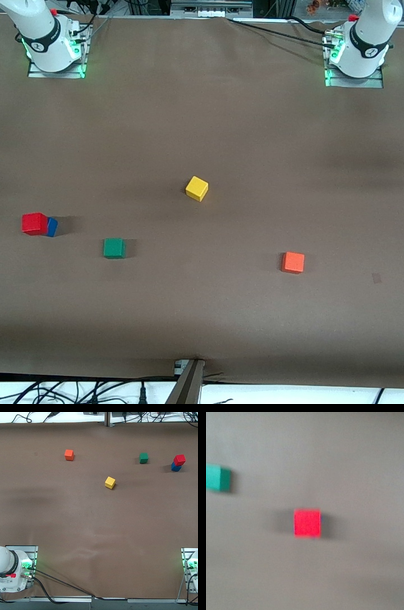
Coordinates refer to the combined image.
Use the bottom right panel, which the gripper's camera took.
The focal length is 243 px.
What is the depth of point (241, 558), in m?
0.566
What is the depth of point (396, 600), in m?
0.584
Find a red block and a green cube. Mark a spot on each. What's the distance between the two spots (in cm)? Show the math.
Red block: at (307, 523), depth ~ 49.9 cm
Green cube: at (213, 478), depth ~ 49.1 cm
Difference in the image plane ~ 21.2 cm
Depth difference = 49.9 - 49.1 = 0.8 cm
Distance = sqrt(difference in the image plane**2 + depth difference**2) = sqrt(21.2**2 + 0.8**2) = 21.2 cm
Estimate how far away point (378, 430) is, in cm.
52.7
